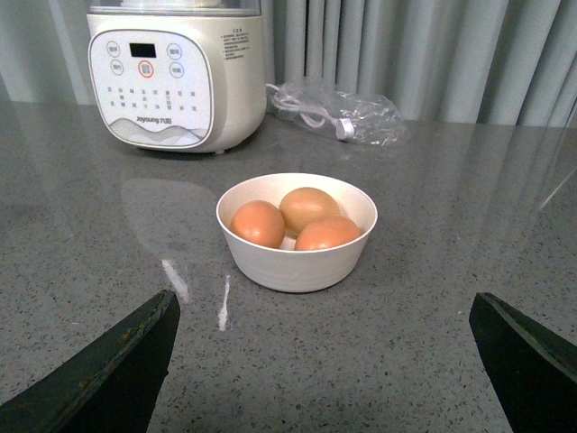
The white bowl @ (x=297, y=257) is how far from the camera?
Roughly 22.0 cm.
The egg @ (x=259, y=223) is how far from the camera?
Roughly 26.0 cm.
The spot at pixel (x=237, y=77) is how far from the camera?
Roughly 42.7 cm.
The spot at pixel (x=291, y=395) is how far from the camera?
Roughly 18.6 cm.
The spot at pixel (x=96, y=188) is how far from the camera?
Roughly 39.7 cm.
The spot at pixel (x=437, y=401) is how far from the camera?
Roughly 18.3 cm.
